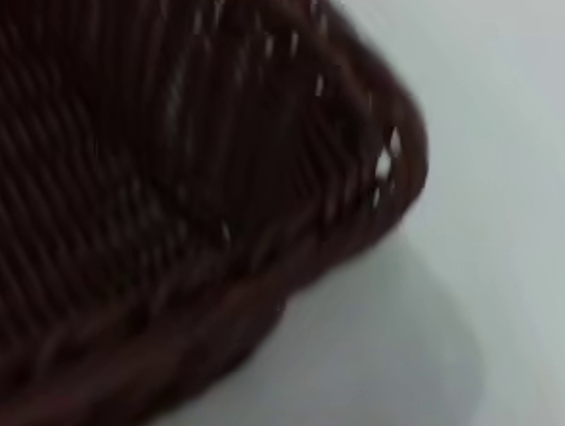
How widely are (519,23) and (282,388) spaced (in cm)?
18.4

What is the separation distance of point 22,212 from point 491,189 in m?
0.151

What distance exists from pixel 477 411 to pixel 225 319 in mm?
127

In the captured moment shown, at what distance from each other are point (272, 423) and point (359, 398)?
27 millimetres

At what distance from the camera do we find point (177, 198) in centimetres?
35.2

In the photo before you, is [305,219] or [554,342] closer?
[305,219]

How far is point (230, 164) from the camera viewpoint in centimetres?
33.3

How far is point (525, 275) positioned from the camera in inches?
14.37

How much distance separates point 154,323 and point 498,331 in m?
0.156

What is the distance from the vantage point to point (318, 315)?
1.134 feet

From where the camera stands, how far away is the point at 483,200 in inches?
15.02

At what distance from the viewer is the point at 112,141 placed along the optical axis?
363 millimetres

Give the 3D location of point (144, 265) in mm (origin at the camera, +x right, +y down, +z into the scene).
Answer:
(-40, 15, 338)

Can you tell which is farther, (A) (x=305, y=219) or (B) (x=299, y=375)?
(B) (x=299, y=375)

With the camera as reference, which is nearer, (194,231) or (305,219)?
(305,219)

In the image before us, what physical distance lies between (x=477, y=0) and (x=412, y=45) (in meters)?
0.038

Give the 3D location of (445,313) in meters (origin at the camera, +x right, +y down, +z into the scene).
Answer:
(0.050, 0.031, 0.352)

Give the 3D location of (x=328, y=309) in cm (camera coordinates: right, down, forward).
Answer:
(1.4, 2.9, 34.7)

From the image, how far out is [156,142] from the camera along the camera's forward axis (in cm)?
35.5

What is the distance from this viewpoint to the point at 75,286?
330mm

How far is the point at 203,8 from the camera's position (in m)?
0.324
